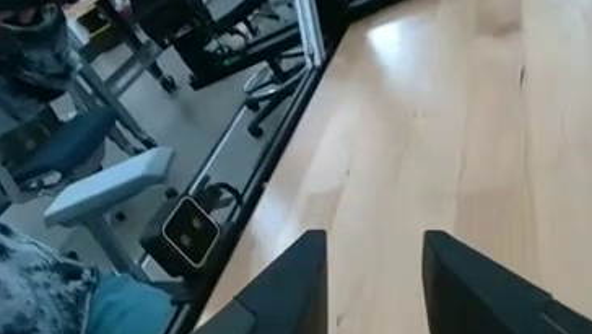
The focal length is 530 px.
How far off is the surface at x=226, y=70 from the surface at x=293, y=325? Answer in a sentence.
The Euclidean distance from the surface at x=293, y=325 to the surface at x=226, y=70 measures 80.3 centimeters.
How far off is the surface at x=337, y=305 from the surface at x=306, y=167? Answer in a sentence.
The Euclidean distance from the surface at x=306, y=167 to the surface at x=337, y=305 measures 17.8 centimeters.
How far off is the surface at x=545, y=300 from the surface at x=308, y=10? Answer in a sentence.
The Euclidean distance from the surface at x=308, y=10 to the surface at x=545, y=300 measures 63.9 centimeters.
Range to the surface at x=306, y=167? Answer in a sentence.
Relative to the camera, the surface at x=306, y=167 sits at a depth of 46.9 centimeters.
The surface at x=545, y=300 vs the surface at x=226, y=70: is the first one farther from the camera? (Y/N)
N.
From the camera's point of view, how much farther is the surface at x=337, y=305 than the surface at x=293, y=325? Answer in a sentence.
Subtracting the depth of the surface at x=293, y=325 from that of the surface at x=337, y=305 gives 24.7 centimeters.
which of the surface at x=308, y=10 and the surface at x=195, y=59 does the camera see from farther away
Answer in a sentence.
Of the surface at x=308, y=10 and the surface at x=195, y=59, the one sitting further away is the surface at x=195, y=59.
